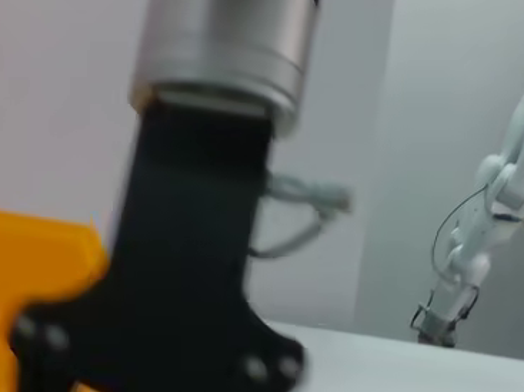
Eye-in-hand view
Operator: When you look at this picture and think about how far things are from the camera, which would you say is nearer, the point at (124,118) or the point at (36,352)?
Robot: The point at (36,352).
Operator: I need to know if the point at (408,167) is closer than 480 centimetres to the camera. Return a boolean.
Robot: True
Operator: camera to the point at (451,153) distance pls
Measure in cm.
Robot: Roughly 226 centimetres.
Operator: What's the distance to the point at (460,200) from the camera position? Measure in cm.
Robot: Roughly 226 centimetres.
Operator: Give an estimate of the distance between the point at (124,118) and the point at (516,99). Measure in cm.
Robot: Roughly 158 centimetres.
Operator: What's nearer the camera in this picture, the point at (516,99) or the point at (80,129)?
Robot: The point at (80,129).
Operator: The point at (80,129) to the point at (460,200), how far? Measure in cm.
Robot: Roughly 158 centimetres.
